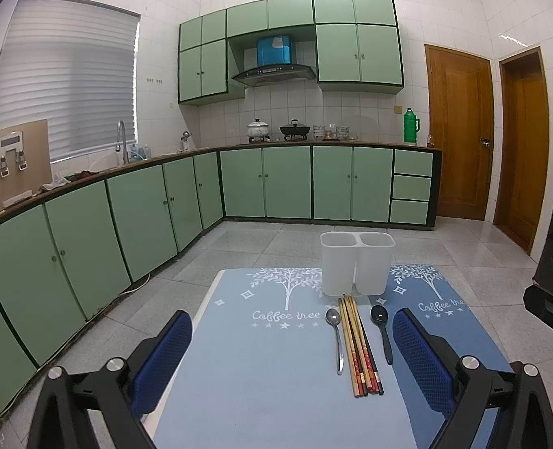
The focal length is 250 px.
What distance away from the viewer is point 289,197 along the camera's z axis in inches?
93.03

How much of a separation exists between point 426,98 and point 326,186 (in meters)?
1.542

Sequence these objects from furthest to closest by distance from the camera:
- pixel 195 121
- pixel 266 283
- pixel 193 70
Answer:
pixel 195 121
pixel 193 70
pixel 266 283

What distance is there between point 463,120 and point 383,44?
125.1cm

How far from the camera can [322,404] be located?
271 mm

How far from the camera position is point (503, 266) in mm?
1328

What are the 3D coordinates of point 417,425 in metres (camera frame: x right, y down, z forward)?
(0.181, 0.261, 0.204)

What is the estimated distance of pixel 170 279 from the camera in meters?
1.559

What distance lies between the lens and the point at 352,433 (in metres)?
0.220

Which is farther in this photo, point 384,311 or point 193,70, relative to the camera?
point 193,70

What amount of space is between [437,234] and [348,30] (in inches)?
82.32

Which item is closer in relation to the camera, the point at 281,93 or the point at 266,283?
the point at 266,283

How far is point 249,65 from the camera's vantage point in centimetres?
248.0

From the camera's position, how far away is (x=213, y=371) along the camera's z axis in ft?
1.104

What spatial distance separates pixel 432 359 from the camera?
6.6cm

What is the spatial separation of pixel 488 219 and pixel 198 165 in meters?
3.297

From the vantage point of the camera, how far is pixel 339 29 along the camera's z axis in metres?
1.728

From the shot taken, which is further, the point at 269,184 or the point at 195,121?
the point at 195,121

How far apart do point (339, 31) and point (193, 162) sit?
1.808m

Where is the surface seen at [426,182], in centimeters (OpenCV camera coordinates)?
(132.8, -39.6, 191.8)

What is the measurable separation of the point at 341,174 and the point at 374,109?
3.030 feet

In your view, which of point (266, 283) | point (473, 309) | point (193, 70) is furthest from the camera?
point (193, 70)

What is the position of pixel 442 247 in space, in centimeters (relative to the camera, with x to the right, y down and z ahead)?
(137.2, 17.4, 173.0)
